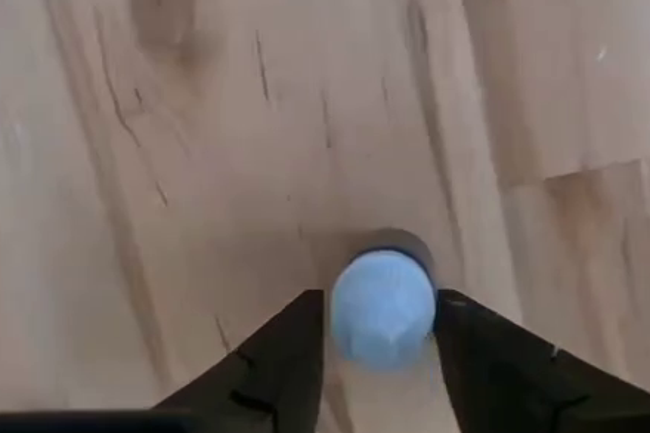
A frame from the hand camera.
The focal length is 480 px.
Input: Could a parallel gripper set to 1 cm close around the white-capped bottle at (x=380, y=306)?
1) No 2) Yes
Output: 1) No
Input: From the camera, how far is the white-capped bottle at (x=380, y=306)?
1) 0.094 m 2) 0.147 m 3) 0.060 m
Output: 1) 0.094 m
